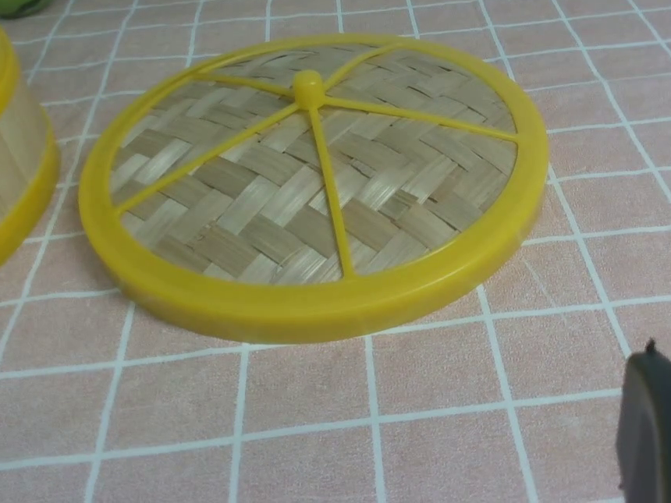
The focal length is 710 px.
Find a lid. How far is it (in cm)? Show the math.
Position in the image: (311, 182)
Endpoints: (85, 230), (548, 147)
Span in pixels = √((548 - 85)² + (230 - 147)²) = 470 px
True span ≈ 21.0 cm
Depth = focal length × true span / span in pixels = 710 × 21.0 / 470 = 31.7 cm
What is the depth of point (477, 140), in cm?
33.5
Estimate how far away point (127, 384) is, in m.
0.27
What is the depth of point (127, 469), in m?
0.24
